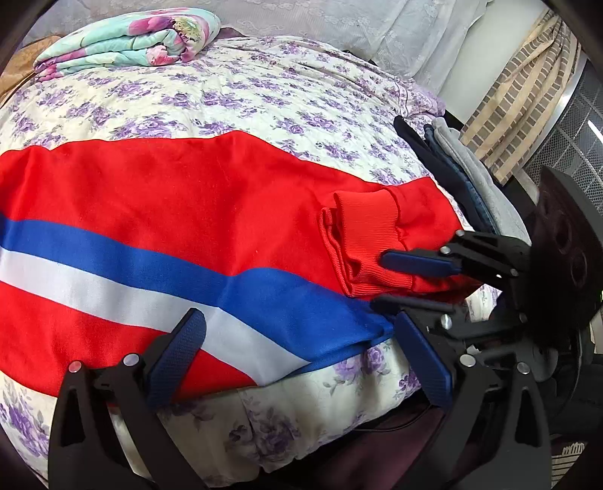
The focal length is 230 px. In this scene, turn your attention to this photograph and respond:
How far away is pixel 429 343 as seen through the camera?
0.249 feet

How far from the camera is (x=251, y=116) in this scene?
0.882 ft

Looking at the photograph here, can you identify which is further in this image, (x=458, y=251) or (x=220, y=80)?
(x=220, y=80)

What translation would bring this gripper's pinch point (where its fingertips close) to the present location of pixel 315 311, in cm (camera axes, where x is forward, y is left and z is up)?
(0.1, -0.9, -0.2)

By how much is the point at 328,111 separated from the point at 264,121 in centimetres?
19.8

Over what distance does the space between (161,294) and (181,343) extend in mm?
31

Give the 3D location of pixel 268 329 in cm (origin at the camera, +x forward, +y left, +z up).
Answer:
(11.6, 1.6, -4.3)

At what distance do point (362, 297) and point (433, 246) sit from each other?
7.6 centimetres

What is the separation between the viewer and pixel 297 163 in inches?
8.02

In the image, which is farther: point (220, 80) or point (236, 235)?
point (220, 80)

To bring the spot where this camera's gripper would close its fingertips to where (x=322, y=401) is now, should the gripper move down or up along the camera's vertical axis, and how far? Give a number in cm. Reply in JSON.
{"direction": "down", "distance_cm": 5.5}

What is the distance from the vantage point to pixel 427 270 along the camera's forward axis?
14.3 centimetres

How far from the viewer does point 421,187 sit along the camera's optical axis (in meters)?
0.20

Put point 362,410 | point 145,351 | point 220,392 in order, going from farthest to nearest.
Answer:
point 362,410, point 220,392, point 145,351

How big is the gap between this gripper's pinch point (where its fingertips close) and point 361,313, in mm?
43

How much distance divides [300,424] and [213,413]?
49 millimetres

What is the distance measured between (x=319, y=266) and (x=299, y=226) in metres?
0.03

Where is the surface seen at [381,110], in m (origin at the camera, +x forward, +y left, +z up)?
(0.629, -0.266, 0.450)

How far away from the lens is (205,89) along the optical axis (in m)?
0.27

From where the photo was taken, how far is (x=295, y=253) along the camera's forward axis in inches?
6.12

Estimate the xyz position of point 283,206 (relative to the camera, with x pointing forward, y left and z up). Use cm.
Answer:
(17.7, 1.3, 3.2)

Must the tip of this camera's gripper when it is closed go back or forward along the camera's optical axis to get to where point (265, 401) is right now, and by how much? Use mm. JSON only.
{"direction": "back", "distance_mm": 30}

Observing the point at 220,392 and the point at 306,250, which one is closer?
the point at 220,392

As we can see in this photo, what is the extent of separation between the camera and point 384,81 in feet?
2.27

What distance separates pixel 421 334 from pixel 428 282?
0.275ft

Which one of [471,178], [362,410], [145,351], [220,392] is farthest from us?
[471,178]

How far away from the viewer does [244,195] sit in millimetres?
167
